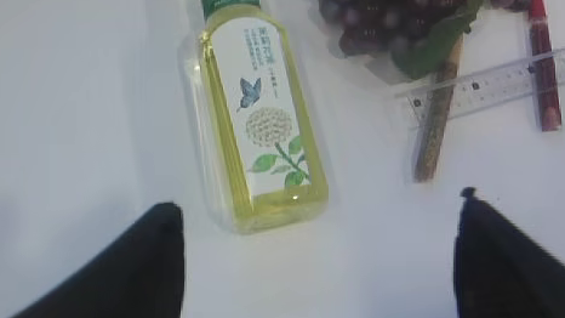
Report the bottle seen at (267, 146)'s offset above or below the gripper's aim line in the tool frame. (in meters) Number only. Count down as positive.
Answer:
0.088
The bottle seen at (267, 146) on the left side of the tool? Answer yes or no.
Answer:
Yes.
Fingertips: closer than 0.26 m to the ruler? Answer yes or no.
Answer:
No.
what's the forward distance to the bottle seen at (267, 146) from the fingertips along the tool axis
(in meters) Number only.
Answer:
0.218
